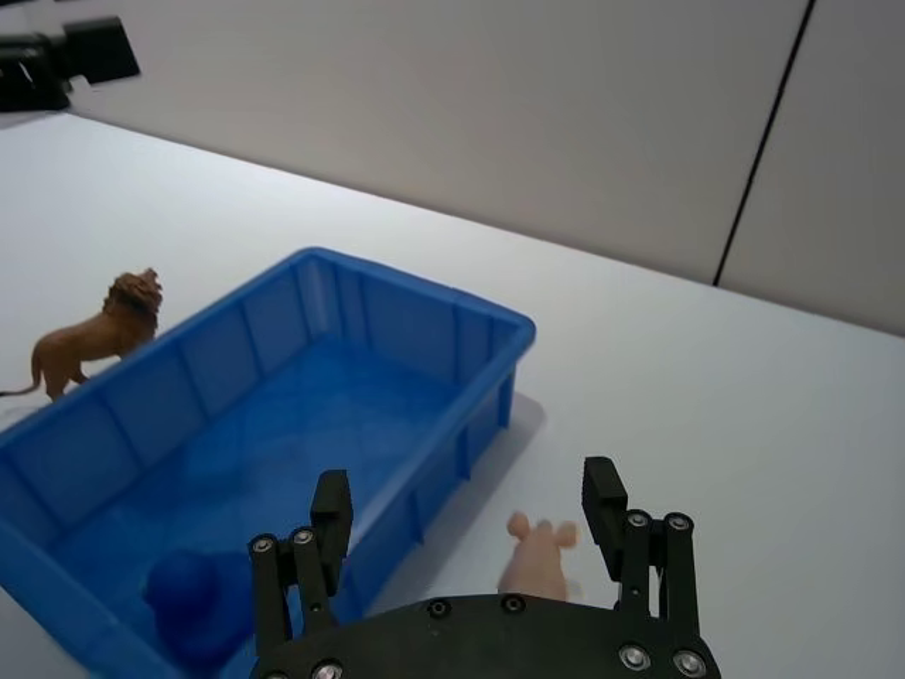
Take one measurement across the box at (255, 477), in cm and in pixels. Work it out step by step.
Real span ≈ 25.3 cm
Opposite edges: (30, 614), (522, 315)
Span in pixels = √((522 − 30)² + (614 − 315)²) = 576 px
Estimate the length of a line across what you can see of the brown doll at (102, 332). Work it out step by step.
Real span ≈ 10.7 cm
Opposite edges: (26, 393), (160, 287)
Span in pixels = √((160 − 26)² + (393 − 287)²) = 171 px
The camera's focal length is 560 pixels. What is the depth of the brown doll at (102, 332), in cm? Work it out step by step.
Depth = focal length × real span / span in pixels = 560 × 10.7 / 171 = 35.0 cm
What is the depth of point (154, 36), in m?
0.661
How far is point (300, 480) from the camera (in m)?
0.321
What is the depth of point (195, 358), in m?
0.329
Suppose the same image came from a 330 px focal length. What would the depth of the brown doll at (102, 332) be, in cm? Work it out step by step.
Depth = focal length × real span / span in pixels = 330 × 10.7 / 171 = 20.6 cm
